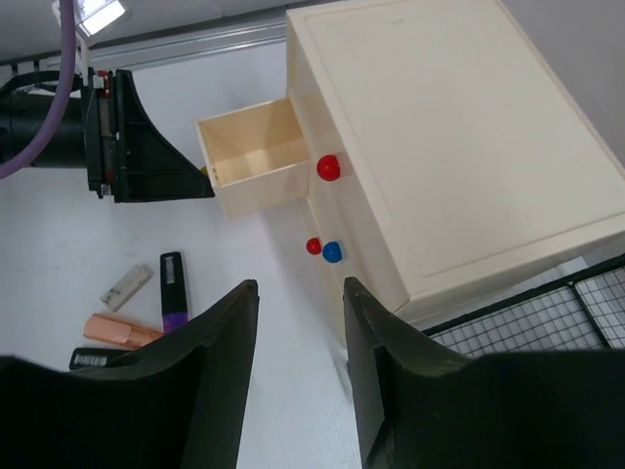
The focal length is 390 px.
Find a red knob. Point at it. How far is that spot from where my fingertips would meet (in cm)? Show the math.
Where the fingertips would meet: pixel (300, 287), depth ≈ 14.9 cm
Red knob: pixel (328, 170), depth ≈ 27.3 cm
Ahead = object depth − fingertip depth = 27.3 − 14.9 = 12.4 cm
Right of the fingertips ≈ 1.5 cm
Down from the fingertips ≈ -6.6 cm
Distance = √(ahead² + right² + down²) = √(12.4² + 1.5² + (-6.6)²) = 14.1 cm
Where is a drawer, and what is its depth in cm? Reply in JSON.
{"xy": [255, 149], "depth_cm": 40.7}
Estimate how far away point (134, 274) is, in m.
0.432
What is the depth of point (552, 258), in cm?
23.3
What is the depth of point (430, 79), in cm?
26.5
